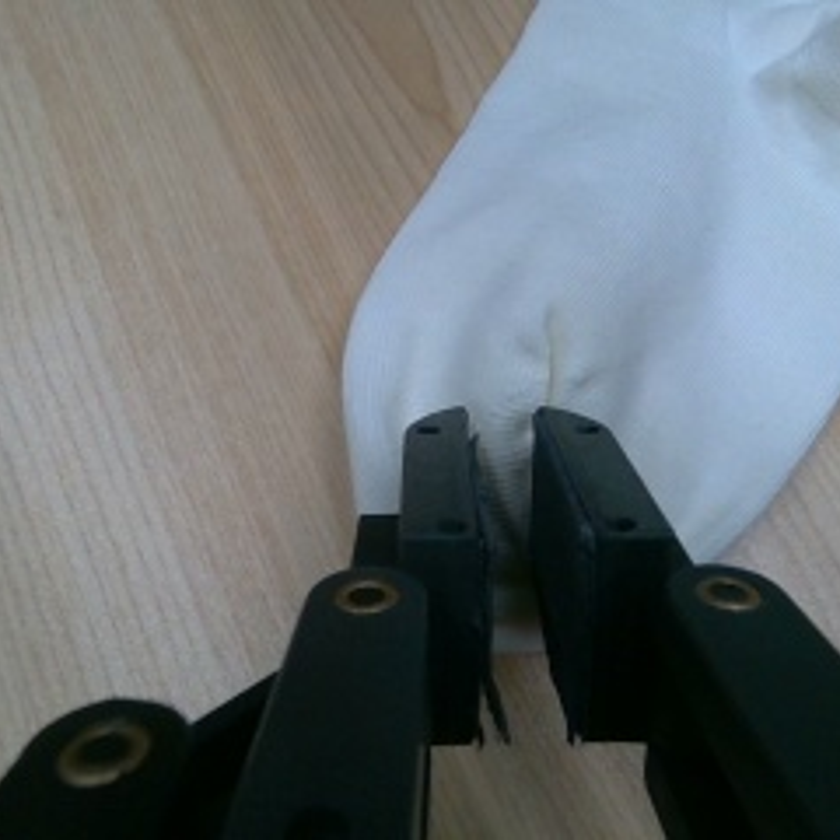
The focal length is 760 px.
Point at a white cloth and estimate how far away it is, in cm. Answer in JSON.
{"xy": [645, 271], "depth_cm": 11.1}
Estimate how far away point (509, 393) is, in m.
0.101
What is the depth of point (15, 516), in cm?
11.0
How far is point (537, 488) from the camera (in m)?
0.091
